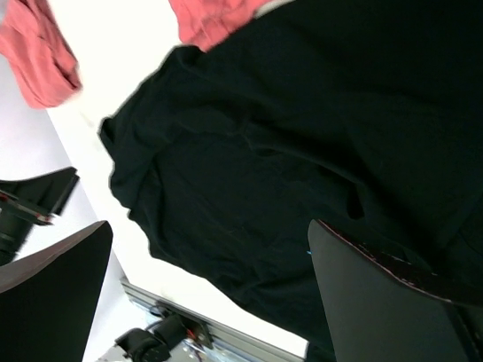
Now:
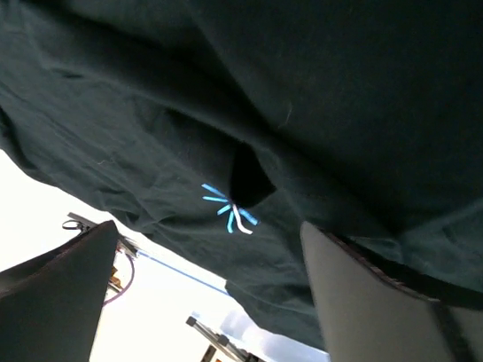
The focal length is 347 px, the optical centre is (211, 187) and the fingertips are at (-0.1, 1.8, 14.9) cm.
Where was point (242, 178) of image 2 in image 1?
[349, 207]
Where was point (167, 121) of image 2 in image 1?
[317, 173]
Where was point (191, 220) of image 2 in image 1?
[289, 279]
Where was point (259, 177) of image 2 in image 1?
[357, 208]
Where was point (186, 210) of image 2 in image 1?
[287, 272]
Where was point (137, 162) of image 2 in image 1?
[263, 228]
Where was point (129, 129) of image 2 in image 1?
[269, 201]
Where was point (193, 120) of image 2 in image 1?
[332, 172]
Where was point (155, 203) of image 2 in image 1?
[265, 264]
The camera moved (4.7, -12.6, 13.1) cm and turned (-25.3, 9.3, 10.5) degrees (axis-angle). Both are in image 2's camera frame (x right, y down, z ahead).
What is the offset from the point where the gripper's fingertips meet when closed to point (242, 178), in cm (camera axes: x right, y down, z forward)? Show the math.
In image 1: (349, 207)
Lens distortion: small
With the camera's turn undone = (349, 207) rotated by (25.3, -9.3, -10.5) degrees = (283, 28)
Shift in y = 28 − 178 = -150 px
Pixels from centre = 28 − 187 = -159 px
Depth = (focal length × move down − pixels from centre × move ahead) ÷ shift = (347 × (-12.6) − (-159) × 13.1) ÷ (-150) = (-4372.2 − (-2082.9)) ÷ (-150) = -2289.3 ÷ (-150) = 15.3 cm
Right of the camera = (x − centre x) × depth ÷ focal length = (242 − 211) × 15.3 ÷ 347 = 1.4 cm
Down from the camera = (y − centre y) × depth ÷ focal length = (178 − 187) × 15.3 ÷ 347 = -0.4 cm
From the fingertips = (right, down, depth) − fingertips = (1.4, -0.4, 15.3) − (-0.1, 1.8, 14.9) = (1.5, -2.2, 0.4) cm
Is that point where the fingertips would close? no
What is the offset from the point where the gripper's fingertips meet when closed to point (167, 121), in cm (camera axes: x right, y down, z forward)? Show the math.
In image 1: (317, 173)
Lens distortion: small
With the camera's turn undone = (317, 173) rotated by (25.3, -9.3, -10.5) degrees = (248, -7)
Shift in y = -7 − 121 = -128 px
Pixels from centre = -7 − 187 = -194 px
Depth = (focal length × move down − pixels from centre × move ahead) ÷ shift = (347 × (-12.6) − (-194) × 13.1) ÷ (-128) = (-4372.2 − (-2541.4)) ÷ (-128) = -1830.8 ÷ (-128) = 14.3 cm
Right of the camera = (x − centre x) × depth ÷ focal length = (167 − 211) × 14.3 ÷ 347 = -1.8 cm
Down from the camera = (y − centre y) × depth ÷ focal length = (121 − 187) × 14.3 ÷ 347 = -2.7 cm
From the fingertips = (right, down, depth) − fingertips = (-1.8, -2.7, 14.3) − (-0.1, 1.8, 14.9) = (-1.7, -4.5, -0.6) cm
Is that point where the fingertips would close? no
